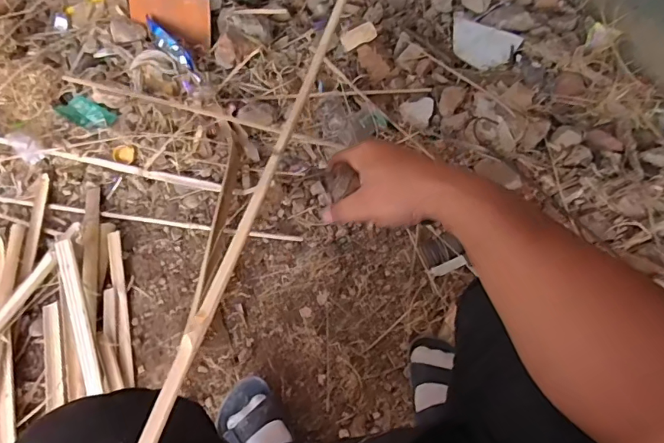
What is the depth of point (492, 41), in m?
1.091
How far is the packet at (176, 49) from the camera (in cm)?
97.6
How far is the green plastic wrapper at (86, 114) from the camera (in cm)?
93.9
